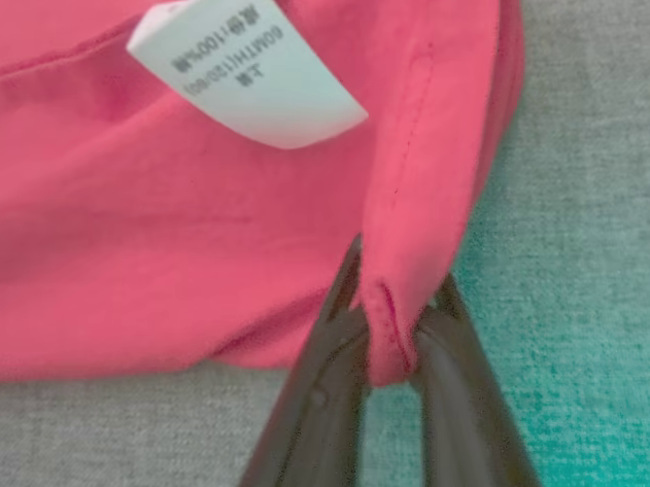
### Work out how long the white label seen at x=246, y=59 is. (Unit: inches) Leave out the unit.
1.4

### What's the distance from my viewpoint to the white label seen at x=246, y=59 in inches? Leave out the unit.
3.5

